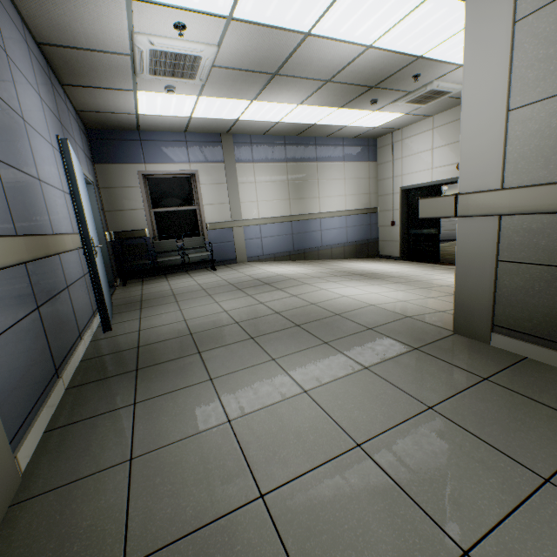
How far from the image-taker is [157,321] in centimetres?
342

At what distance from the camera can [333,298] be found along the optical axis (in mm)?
3639

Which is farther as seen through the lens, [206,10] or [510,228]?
[206,10]

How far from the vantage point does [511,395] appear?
1.57 meters

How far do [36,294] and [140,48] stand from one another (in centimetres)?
321

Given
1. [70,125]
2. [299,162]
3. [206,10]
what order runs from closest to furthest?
[206,10] → [70,125] → [299,162]

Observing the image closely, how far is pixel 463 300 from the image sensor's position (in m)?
2.25

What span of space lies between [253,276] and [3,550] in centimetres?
475

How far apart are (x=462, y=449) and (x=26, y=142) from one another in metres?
3.64

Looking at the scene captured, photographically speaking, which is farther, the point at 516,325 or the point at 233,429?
the point at 516,325

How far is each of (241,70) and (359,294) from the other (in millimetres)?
3737

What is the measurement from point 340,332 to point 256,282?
8.74ft

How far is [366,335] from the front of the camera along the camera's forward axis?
249 centimetres

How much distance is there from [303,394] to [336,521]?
756 mm

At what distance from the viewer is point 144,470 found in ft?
4.29

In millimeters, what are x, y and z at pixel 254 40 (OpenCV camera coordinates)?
(-300, -2985, 3492)

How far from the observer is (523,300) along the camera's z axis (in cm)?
190

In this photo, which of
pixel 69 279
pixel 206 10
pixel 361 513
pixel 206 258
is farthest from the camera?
pixel 206 258

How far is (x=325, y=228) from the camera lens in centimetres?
873

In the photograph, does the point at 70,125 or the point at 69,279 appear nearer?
the point at 69,279

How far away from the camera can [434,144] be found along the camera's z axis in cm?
734

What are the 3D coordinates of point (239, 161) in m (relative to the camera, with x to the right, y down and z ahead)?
(-1.01, -3.07, 7.29)

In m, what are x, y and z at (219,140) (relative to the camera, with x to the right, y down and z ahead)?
(-1.48, -3.47, 7.00)
